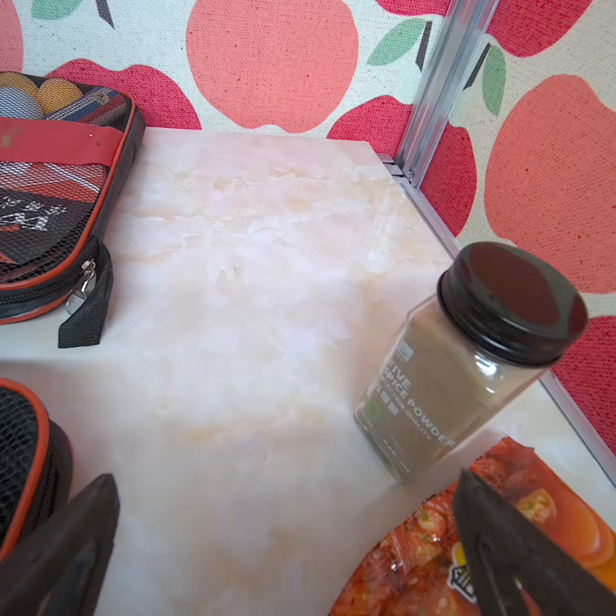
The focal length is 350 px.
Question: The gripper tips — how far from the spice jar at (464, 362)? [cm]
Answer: Something like 7.2 cm.

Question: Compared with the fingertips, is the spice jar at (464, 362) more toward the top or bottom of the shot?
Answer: The spice jar at (464, 362) is closer to the top edge than the fingertips.

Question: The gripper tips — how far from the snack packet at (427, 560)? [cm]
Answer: Something like 8.5 cm.

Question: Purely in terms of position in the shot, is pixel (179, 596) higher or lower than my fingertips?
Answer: In the shot, pixel (179, 596) appears lower than the fingertips.

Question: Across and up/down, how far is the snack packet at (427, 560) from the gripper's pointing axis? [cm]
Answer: Move 5.8 cm to the right and 5.9 cm down.

